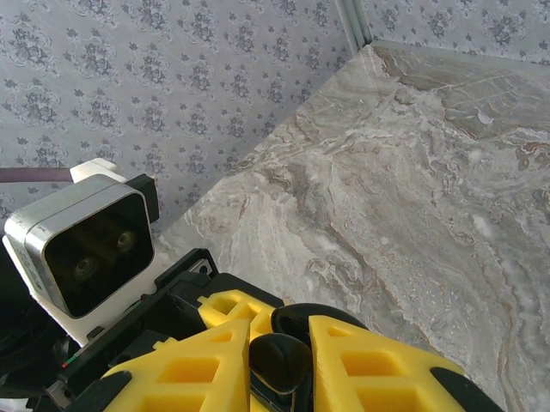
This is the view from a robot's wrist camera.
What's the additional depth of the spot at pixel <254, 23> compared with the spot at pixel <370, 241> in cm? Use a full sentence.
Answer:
The additional distance from the camera to the spot at pixel <254, 23>, beyond the spot at pixel <370, 241>, is 19 centimetres.
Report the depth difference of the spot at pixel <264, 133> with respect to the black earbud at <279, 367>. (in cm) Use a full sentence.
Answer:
Measured from the camera, the spot at pixel <264, 133> sits behind the black earbud at <279, 367> by 68 centimetres.
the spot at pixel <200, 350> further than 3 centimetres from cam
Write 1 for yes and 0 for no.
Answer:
1
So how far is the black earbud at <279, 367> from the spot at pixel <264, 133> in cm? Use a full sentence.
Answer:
Going straight from the black earbud at <279, 367> to the spot at pixel <264, 133> covers 71 centimetres.
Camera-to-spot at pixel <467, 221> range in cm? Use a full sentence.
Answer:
The camera's distance to the spot at pixel <467, 221> comes out to 41 centimetres.
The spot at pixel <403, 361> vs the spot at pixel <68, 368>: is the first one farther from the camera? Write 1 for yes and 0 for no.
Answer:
0
